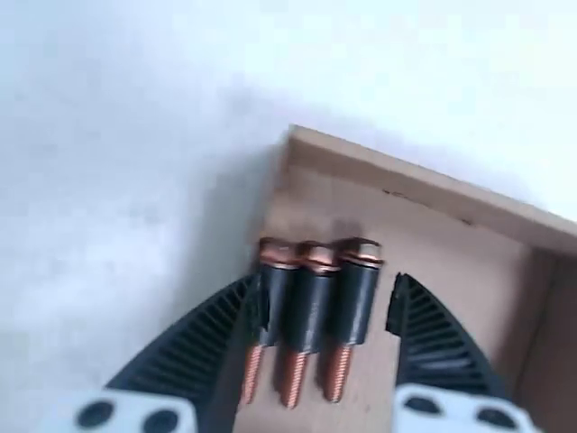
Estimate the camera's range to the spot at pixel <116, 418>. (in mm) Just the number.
70
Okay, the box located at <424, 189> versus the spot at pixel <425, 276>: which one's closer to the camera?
box located at <424, 189>
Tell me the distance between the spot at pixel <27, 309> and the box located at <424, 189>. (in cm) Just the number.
18
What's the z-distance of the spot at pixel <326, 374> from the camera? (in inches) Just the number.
7
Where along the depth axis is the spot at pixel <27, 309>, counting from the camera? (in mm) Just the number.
179
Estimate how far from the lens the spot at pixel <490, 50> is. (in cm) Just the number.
19
